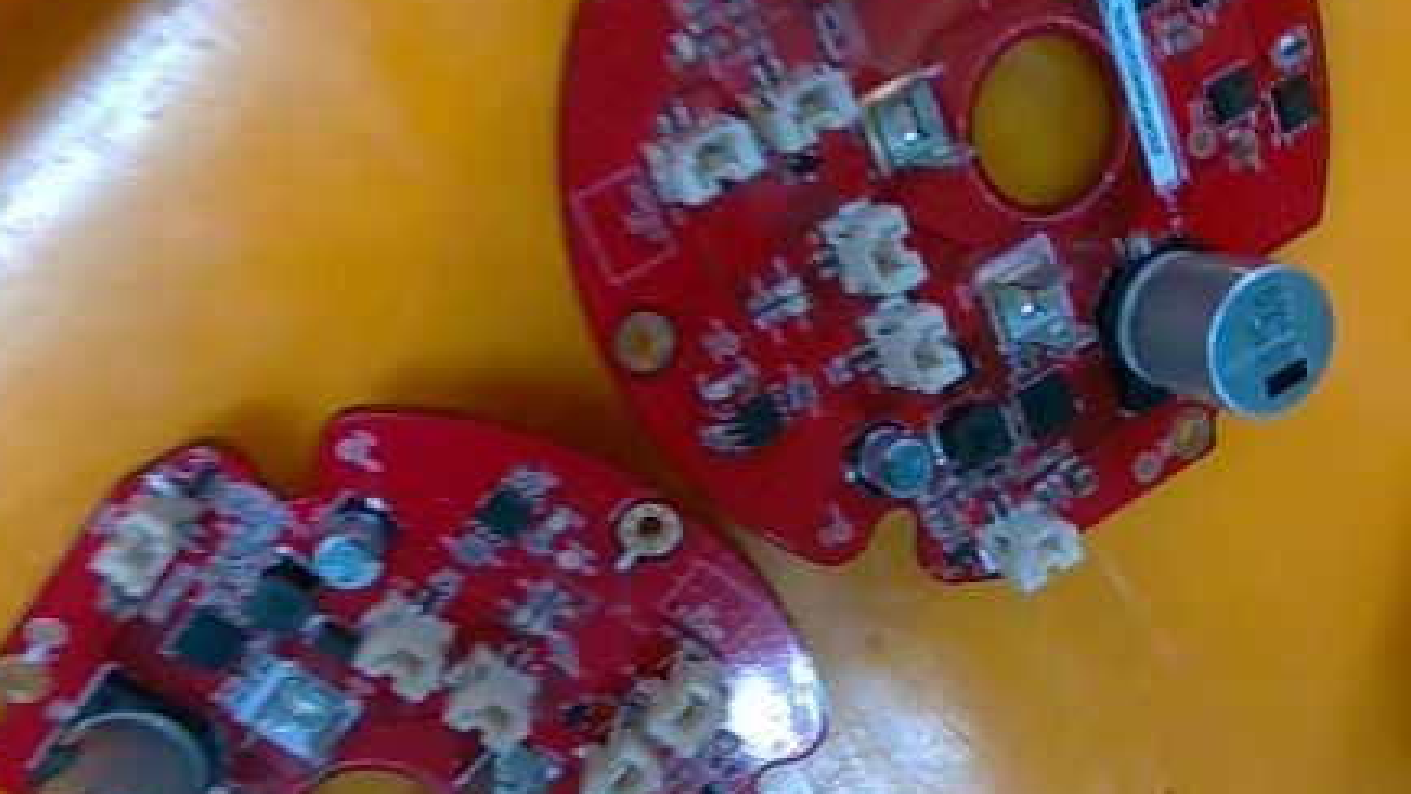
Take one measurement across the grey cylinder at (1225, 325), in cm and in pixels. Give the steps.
Actual size ≈ 1.4 cm
Opposite edges: (1203, 398), (1245, 262)
Size in pixels = √((1245 - 1203)² + (398 - 262)²) = 142 px
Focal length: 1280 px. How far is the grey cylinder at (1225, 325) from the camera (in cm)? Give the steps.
Depth = focal length × actual size / size in pixels = 1280 × 1.4 / 142 = 12.6 cm
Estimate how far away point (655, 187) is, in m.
0.124
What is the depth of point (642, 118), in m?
0.123
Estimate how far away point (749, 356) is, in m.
0.131
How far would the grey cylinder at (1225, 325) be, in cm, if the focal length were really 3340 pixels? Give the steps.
Depth = focal length × actual size / size in pixels = 3340 × 1.4 / 142 = 32.9 cm
